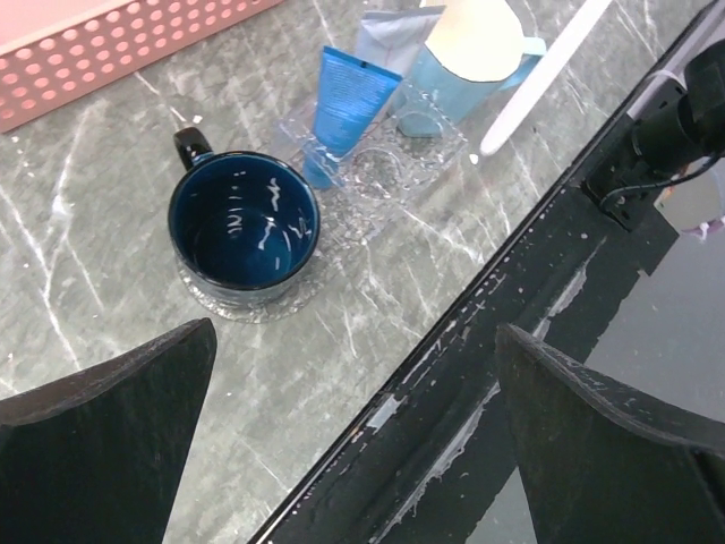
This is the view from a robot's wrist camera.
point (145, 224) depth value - 367 millimetres.
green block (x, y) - Not in view.
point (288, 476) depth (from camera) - 352 millimetres.
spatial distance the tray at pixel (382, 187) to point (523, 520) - 294 millimetres.
